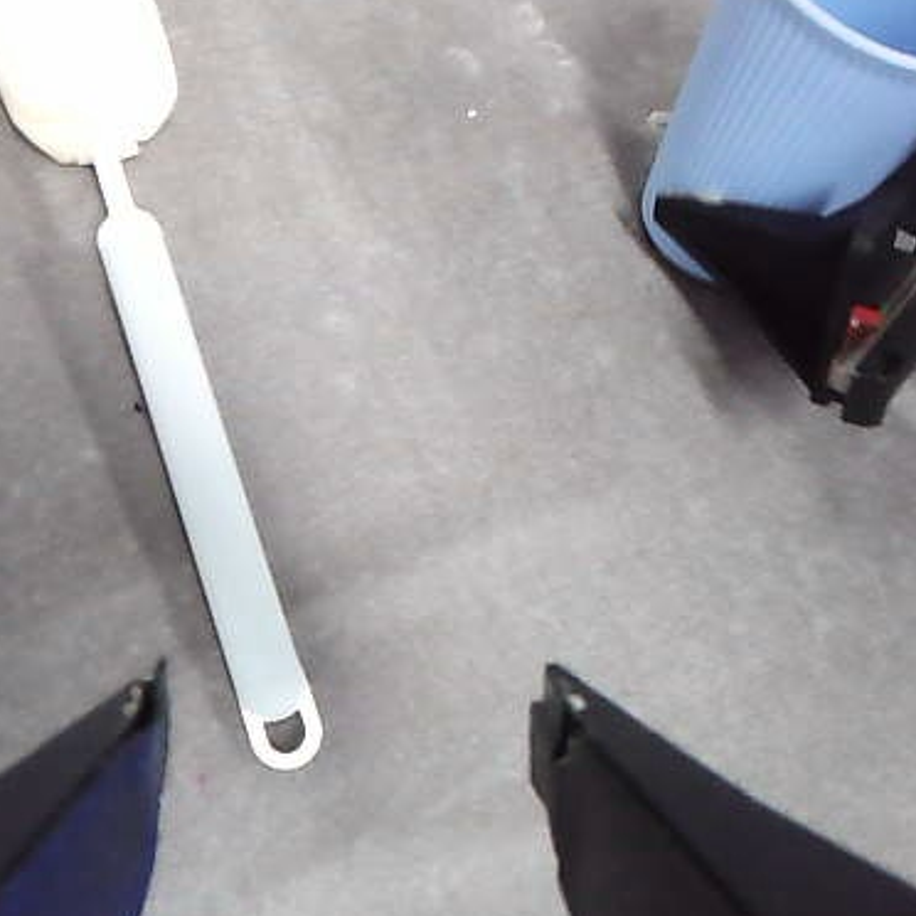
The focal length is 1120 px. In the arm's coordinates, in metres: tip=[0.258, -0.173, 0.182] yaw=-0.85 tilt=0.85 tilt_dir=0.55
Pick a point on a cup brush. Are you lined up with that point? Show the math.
Cup brush: at (190, 414)
Going straight down, the gripper lands at: (227, 892)
Gap right in the picture ≈ -0.019 m
Gap up in the picture ≈ 0.123 m
Picture right, in the arm's axes = (cos(yaw), sin(yaw)) = (cos(-0.85), sin(-0.85)) = (0.660, -0.751)
Picture up, in the arm's axes = (-sin(yaw), cos(yaw)) = (0.751, 0.660)
Move = gap right · picture right + gap up · picture up = -0.019 · (0.660, -0.751) + 0.123 · (0.751, 0.660) = (0.080, 0.095) m
New position = tip + move = (0.258, -0.173) + (0.080, 0.095) = (0.338, -0.078) m
Distance to move = √(0.080² + 0.095²) = 0.124 m
Lined up (within 0.02 m)? 0.124 ≥ 0.02, so no
